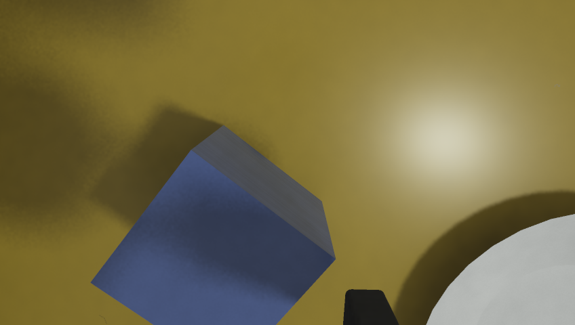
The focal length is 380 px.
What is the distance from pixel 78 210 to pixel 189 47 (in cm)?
9.7

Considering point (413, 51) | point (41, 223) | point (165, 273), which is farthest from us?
point (41, 223)

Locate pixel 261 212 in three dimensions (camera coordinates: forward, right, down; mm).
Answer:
(123, -8, 16)

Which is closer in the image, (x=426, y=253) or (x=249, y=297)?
(x=249, y=297)

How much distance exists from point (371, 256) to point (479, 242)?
53mm

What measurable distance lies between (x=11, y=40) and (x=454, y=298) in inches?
9.14

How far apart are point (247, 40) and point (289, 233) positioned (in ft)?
0.30

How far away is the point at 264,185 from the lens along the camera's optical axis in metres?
0.14

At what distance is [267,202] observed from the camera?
0.13 meters

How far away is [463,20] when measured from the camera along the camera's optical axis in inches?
6.51

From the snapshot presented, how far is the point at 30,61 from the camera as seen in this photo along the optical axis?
6.73 inches

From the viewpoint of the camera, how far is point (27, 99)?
175 mm

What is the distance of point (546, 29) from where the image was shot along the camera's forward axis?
16.6 cm

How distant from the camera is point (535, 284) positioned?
0.19 meters

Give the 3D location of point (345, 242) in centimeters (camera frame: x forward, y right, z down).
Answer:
(18.9, 2.9, 4.0)

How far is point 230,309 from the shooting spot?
13.1 cm

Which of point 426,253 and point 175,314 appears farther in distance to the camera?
point 426,253
